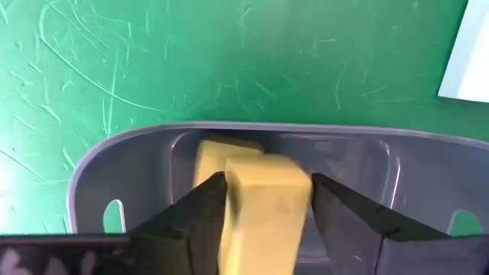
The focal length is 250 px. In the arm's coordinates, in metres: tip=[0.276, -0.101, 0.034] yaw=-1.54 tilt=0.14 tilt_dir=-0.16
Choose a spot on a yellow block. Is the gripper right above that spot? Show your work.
Yellow block: pixel (270, 186)
Going straight down, the gripper lands at: (269, 182)
Offset right in the image ≈ -0.002 m
Offset up in the image ≈ 0.005 m
Image right, in the arm's axes = (cos(yaw), sin(yaw)) = (cos(-1.54), sin(-1.54)) = (0.031, -1.000)
Image up, in the arm's axes = (-sin(yaw), cos(yaw)) = (1.000, 0.031)
Move = offset right · image right + offset up · image up = -0.002 · (0.031, -1.000) + 0.005 · (1.000, 0.031) = (0.005, 0.002) m
Goal = tip + move = (0.276, -0.101) + (0.005, 0.002) = (0.281, -0.099) m
Length of the move = √(0.005² + 0.002²) = 0.005 m
Lined up (within 0.02 m)? 0.005 < 0.02, so yes
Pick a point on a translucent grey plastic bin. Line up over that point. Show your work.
Translucent grey plastic bin: pixel (418, 170)
Going straight down, the gripper lands at: (269, 182)
Offset right in the image ≈ 0.089 m
Offset up in the image ≈ -0.006 m (as if seen from straight overhead; perspective puts the point's pixel above the landing spot)
Image right, in the arm's axes = (cos(yaw), sin(yaw)) = (cos(-1.54), sin(-1.54)) = (0.031, -1.000)
Image up, in the arm's axes = (-sin(yaw), cos(yaw)) = (1.000, 0.031)
Move = offset right · image right + offset up · image up = 0.089 · (0.031, -1.000) + (-0.006) · (1.000, 0.031) = (-0.003, -0.089) m
Goal = tip + move = (0.276, -0.101) + (-0.003, -0.089) = (0.273, -0.190) m
Length of the move = √((-0.003)² + (-0.089)²) = 0.089 m
Lined up already (within 0.02 m)? 0.089 ≥ 0.02, so no
